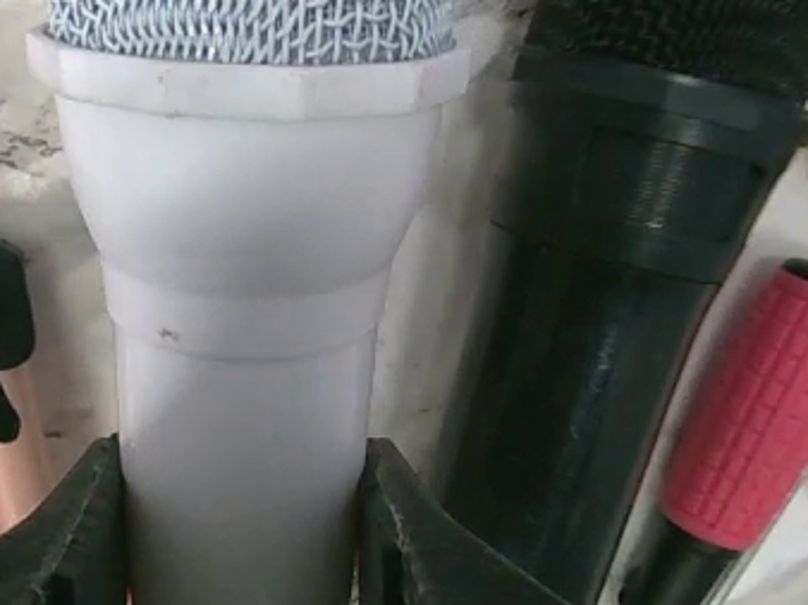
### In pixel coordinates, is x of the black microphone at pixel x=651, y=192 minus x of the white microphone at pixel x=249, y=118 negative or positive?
Positive.

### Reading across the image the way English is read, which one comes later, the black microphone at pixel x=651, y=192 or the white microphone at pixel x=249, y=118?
The black microphone.

